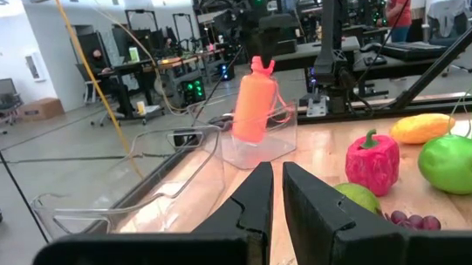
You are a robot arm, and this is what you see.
Poking the green apple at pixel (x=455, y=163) so it moves toward the image's vertical centre line: right or left side?
A) right
B) left
Answer:
A)
Putting the green apple into the spot the red pepper at pixel (x=372, y=153) currently occupies means moving it which way in the image, right or left?
A) left
B) right
Answer:
A)
In photo terms, if a rope tied to the fruit at pixel (x=357, y=193) is pulled rightwards, does the fruit at pixel (x=357, y=193) move toward the centre or away from the centre?
A) toward the centre
B) away from the centre
Answer:
B)
